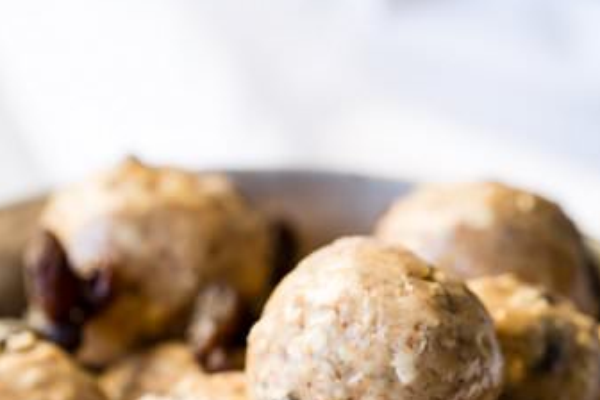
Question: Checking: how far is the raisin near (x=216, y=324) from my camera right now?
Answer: 14.2 in

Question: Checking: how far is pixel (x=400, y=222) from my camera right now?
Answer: 14.3 in

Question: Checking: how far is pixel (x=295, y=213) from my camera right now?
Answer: 15.8 in

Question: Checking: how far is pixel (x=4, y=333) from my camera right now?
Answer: 13.6 in

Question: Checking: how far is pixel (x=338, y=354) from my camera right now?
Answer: 11.9 in

